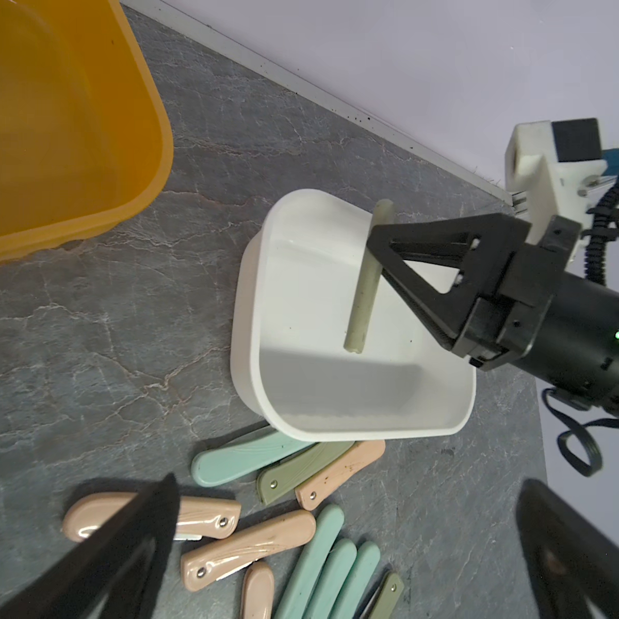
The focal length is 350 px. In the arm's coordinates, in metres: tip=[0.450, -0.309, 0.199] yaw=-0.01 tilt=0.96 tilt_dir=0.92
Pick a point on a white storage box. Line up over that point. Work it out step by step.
White storage box: pixel (402, 390)
Where the gripper would land: (160, 443)
Error right in the image: about 0.237 m
Error up in the image: about 0.033 m
Image right, in the arm's axes = (cos(yaw), sin(yaw)) = (cos(-0.01), sin(-0.01)) = (1.000, -0.010)
Image up, in the arm's axes = (-sin(yaw), cos(yaw)) = (0.010, 1.000)
Move = error right * image right + error up * image up = 0.237 * (1.000, -0.010) + 0.033 * (0.010, 1.000) = (0.237, 0.031) m
New position = tip + move = (0.450, -0.309) + (0.237, 0.031) = (0.687, -0.278) m
Distance to move = sqrt(0.237^2 + 0.031^2) = 0.239 m
Lined up before the move (within 0.02 m)? 0.239 >= 0.02, so no
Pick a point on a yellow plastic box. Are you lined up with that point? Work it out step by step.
Yellow plastic box: pixel (7, 145)
Where the gripper would land: (160, 443)
Error right in the image: about -0.100 m
Error up in the image: about 0.157 m
Image right, in the arm's axes = (cos(yaw), sin(yaw)) = (cos(-0.01), sin(-0.01)) = (1.000, -0.010)
Image up, in the arm's axes = (-sin(yaw), cos(yaw)) = (0.010, 1.000)
Move = error right * image right + error up * image up = -0.100 * (1.000, -0.010) + 0.157 * (0.010, 1.000) = (-0.098, 0.158) m
New position = tip + move = (0.450, -0.309) + (-0.098, 0.158) = (0.352, -0.151) m
Distance to move = sqrt((-0.098)^2 + 0.158^2) = 0.186 m
Lined up (within 0.02 m)? 0.186 >= 0.02, so no
